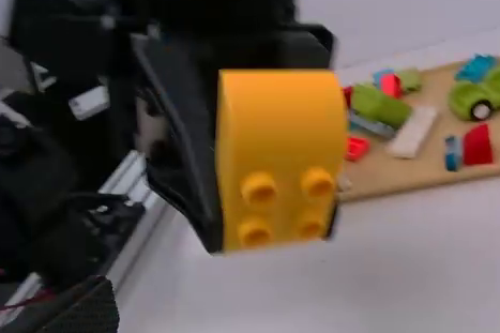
[request] Lateral offset, tool tip to the block in millimeters? Reply in plain English.
[reply] Lining my fingers up with the block takes a sideways move of 9 mm left.
[request] In the gripper's camera frame: up or down to point at the block? Reply in plain English.
[reply] To aim directly at the block, the end effector must shift, in its own camera frame, up.
[request] How far forward is the block, measured from the fingertips along where the gripper points in millimeters? Reply in plain English.
[reply] The along-axis distance from the fingertips to the block works out to 24 mm.
